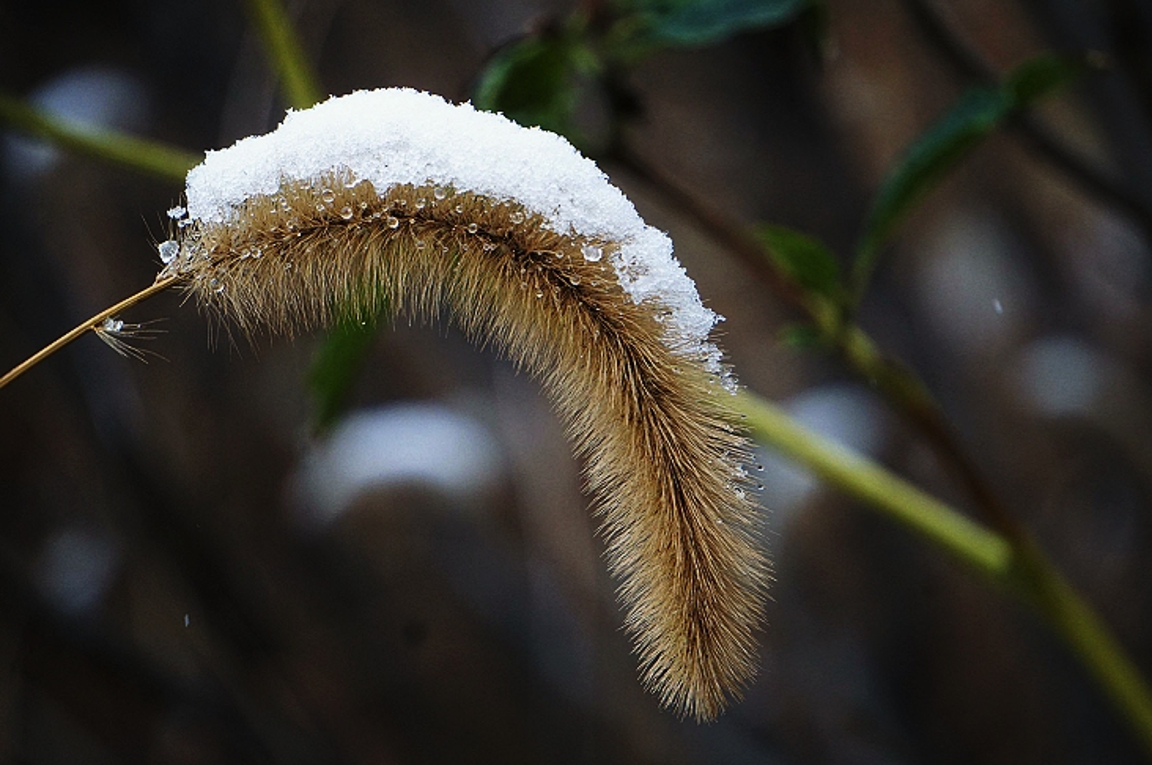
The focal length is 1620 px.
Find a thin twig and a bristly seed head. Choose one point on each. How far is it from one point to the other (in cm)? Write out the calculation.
Thin twig: at (839, 339), depth ≈ 20.6 cm
Bristly seed head: at (498, 299), depth ≈ 14.3 cm
Offset in the image plane ≈ 4.0 cm
Depth offset = 20.6 − 14.3 = 6.3 cm
Distance = √(offset in the image plane² + depth offset²) = √(4.0² + 6.3²) = 7.5 cm
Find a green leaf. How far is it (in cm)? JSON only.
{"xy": [954, 145], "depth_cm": 19.9}
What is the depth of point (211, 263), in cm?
14.1
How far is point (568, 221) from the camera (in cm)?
13.8
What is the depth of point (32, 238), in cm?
29.6
